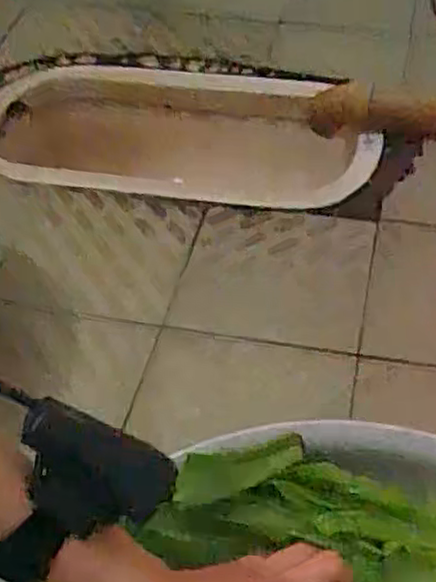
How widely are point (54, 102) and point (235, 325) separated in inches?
23.01

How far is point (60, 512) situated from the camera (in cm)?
31.3

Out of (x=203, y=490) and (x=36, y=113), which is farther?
(x=36, y=113)

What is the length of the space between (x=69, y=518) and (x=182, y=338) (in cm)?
40.4

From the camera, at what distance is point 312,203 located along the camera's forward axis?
2.804ft

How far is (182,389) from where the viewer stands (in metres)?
0.706

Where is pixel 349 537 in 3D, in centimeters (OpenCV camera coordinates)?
(8.5, 15.8, 44.3)

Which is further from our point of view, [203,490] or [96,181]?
[96,181]

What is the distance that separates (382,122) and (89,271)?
0.470 meters

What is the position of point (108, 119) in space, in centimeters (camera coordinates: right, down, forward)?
(-17.5, -27.4, 115.0)

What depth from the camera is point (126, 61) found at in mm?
1081

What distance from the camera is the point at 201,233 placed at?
0.835 meters

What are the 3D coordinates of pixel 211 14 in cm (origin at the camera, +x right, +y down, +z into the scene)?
(-0.9, -41.4, 107.8)

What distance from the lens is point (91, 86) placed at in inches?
43.68

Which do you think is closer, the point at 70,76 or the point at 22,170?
the point at 22,170

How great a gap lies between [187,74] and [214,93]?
0.047 meters

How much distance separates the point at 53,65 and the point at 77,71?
3.7 cm

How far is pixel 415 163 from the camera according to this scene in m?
0.884

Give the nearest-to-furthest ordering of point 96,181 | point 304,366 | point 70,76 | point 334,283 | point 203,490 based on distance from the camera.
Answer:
point 203,490, point 304,366, point 334,283, point 96,181, point 70,76

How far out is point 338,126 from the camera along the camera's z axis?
3.311 ft

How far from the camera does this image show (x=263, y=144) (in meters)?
1.084

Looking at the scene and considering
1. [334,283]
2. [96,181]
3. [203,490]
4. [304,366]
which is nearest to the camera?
[203,490]

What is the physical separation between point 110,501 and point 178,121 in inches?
34.27
